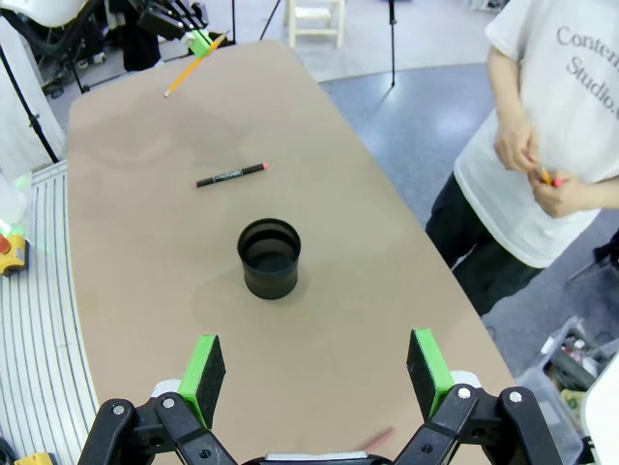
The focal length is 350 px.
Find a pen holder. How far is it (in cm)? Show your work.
Position in the image: (269, 242)
Edge pixels: (268, 219), (268, 298)
Span in the image = 298 - 219 = 79 px
Physical span ≈ 11.6 cm
Distance = focal length · physical span / span in the image = 350 · 11.6 / 79 = 51.4 cm
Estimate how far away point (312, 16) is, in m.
2.457
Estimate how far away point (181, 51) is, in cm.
238.2
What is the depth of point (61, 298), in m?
0.616
